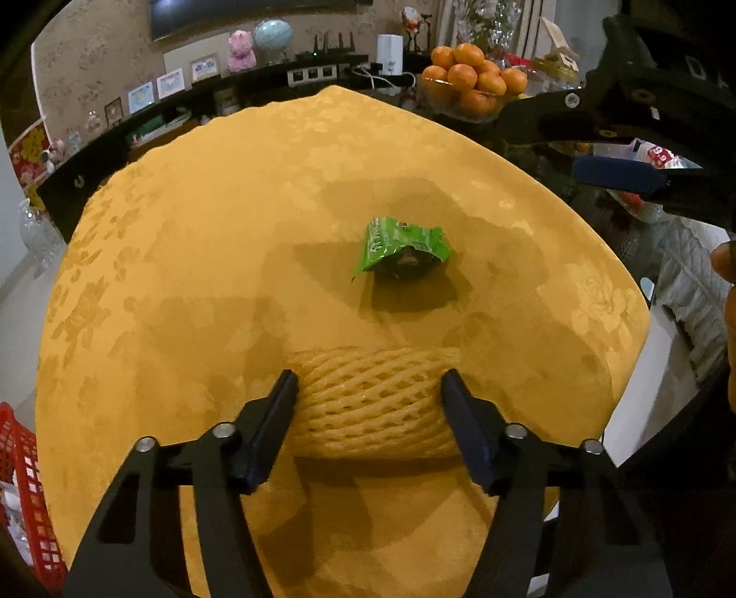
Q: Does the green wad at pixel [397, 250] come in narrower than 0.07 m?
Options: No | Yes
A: Yes
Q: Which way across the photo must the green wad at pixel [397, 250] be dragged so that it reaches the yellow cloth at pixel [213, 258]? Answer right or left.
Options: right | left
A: left
